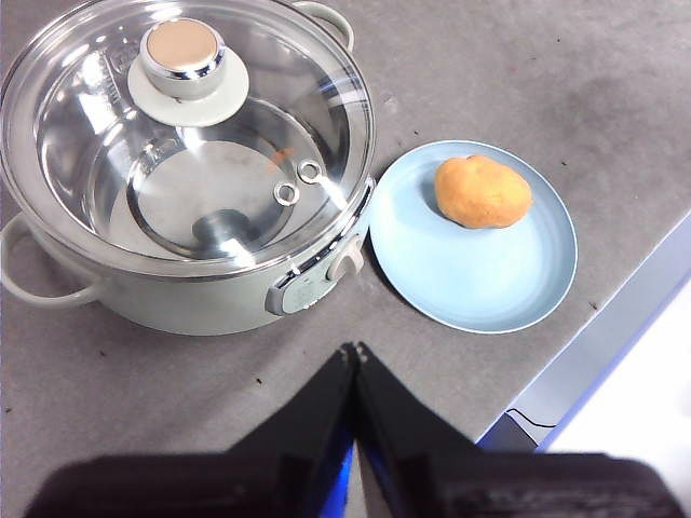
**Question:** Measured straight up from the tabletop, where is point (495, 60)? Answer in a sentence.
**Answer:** Point (495, 60) is 0.0 in above the tabletop.

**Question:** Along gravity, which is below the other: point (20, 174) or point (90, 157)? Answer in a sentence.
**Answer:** Of point (20, 174) and point (90, 157), point (90, 157) is lower.

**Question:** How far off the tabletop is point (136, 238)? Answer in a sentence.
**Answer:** Point (136, 238) is 2.2 in above the tabletop.

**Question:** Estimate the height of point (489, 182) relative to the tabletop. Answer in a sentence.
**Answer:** Relative to the tabletop, the height of point (489, 182) is 2.4 in.

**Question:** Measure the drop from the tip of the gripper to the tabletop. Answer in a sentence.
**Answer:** The fingertips are 11.0 in off the tabletop.

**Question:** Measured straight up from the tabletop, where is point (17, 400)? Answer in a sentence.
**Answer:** Measured up from the tabletop, point (17, 400) is at 0.0 in.

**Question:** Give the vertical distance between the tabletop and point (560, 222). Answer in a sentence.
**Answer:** Measured up from the tabletop, point (560, 222) is at 0.8 in.

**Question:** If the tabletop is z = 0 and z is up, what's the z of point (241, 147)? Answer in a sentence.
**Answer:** Measured up from the tabletop, point (241, 147) is at 2.7 in.

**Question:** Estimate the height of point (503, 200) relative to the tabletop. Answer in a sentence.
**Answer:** Point (503, 200) is 2.1 in above the tabletop.

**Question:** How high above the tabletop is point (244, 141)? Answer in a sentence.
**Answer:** Measured up from the tabletop, point (244, 141) is at 2.8 in.

